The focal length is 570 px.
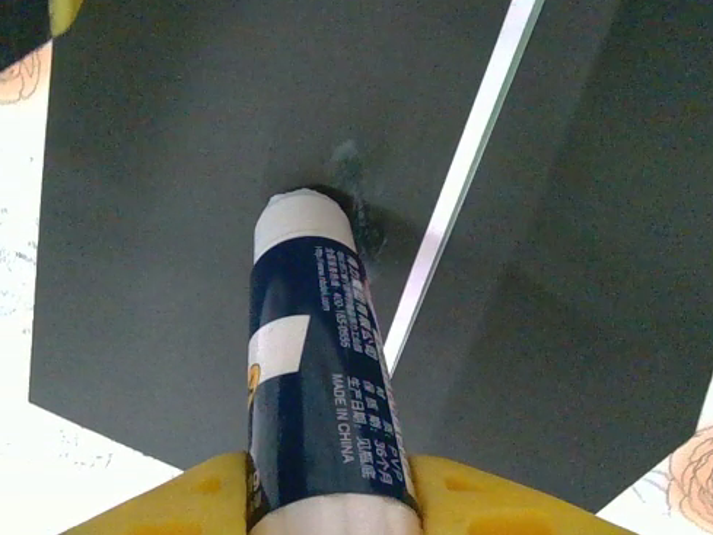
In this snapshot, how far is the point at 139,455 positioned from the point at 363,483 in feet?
0.450

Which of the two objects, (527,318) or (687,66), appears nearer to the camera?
(687,66)

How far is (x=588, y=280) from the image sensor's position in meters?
0.134

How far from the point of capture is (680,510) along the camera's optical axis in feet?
0.494

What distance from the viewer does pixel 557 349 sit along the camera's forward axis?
5.55 inches

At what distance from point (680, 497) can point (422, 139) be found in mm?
114

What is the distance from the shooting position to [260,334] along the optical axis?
0.326ft

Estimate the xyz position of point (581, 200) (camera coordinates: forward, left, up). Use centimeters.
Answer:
(12.8, -4.9, 1.5)

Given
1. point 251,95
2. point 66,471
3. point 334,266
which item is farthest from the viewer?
point 66,471

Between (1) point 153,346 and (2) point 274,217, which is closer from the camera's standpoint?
(2) point 274,217

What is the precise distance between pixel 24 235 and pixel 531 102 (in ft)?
0.471

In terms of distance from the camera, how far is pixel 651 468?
0.485 ft

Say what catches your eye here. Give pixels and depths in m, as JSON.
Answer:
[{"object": "white-and-blue tube", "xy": [317, 359], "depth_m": 0.089}, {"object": "envelope", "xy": [194, 139], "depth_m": 0.140}, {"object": "white strip", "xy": [470, 168], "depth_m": 0.129}]

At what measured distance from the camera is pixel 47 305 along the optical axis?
0.170 metres

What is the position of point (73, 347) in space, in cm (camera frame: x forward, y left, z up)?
(17.3, 8.9, -2.5)

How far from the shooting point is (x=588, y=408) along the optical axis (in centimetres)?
14.5

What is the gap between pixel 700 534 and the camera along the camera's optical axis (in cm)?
15.2
